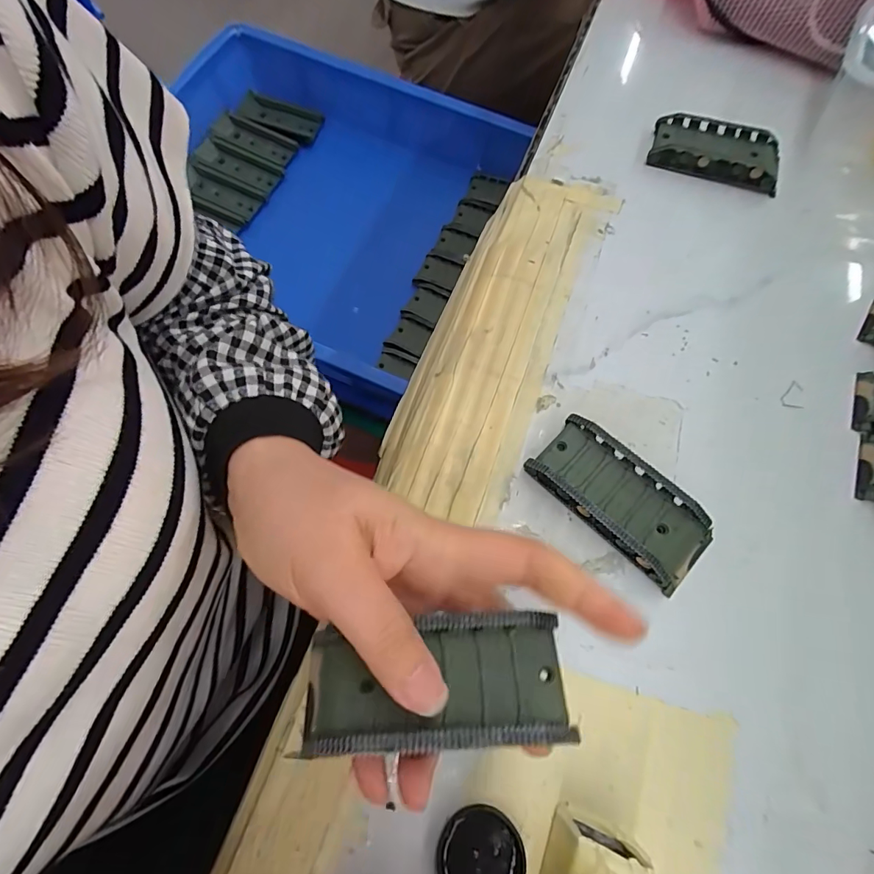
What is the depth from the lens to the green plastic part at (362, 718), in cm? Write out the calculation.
Edge pixels: (287, 754), (579, 734)
True span across the line of sight ≈ 10.7 cm
Span in pixels = √((579 - 287)² + (754 - 734)²) = 293 px
Focal length ≈ 460 px
Distance from the camera = focal length × true span / span in pixels = 460 × 10.7 / 293 = 16.8 cm
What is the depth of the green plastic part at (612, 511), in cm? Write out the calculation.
Edge pixels: (555, 436), (696, 562)
True span across the line of sight ≈ 10.1 cm
Span in pixels = √((696 - 555)² + (562 - 436)²) = 189 px
Distance from the camera = focal length × true span / span in pixels = 460 × 10.1 / 189 = 24.6 cm
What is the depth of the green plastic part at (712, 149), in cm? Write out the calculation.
Edge pixels: (653, 134), (779, 166)
True span across the line of sight ≈ 10.0 cm
Span in pixels = √((779 - 653)² + (166 - 134)²) = 130 px
Distance from the camera = focal length × true span / span in pixels = 460 × 10.0 / 130 = 35.4 cm
